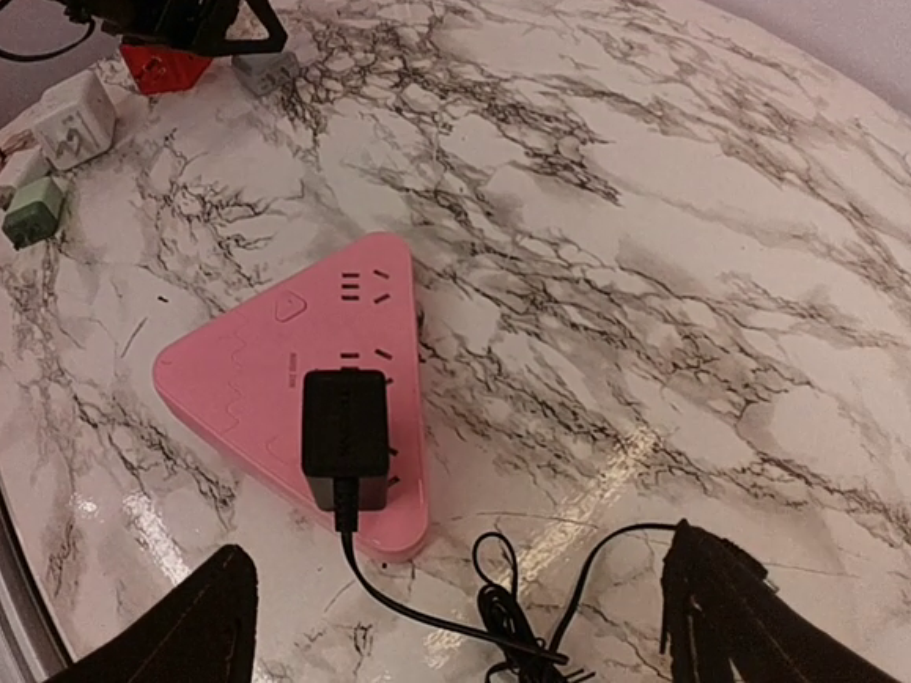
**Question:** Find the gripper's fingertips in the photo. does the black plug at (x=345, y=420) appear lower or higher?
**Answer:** higher

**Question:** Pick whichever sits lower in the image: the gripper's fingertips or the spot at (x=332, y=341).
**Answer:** the gripper's fingertips

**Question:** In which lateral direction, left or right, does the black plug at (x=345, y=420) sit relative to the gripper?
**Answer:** left

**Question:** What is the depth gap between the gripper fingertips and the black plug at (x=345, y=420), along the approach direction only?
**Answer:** around 0.065 m

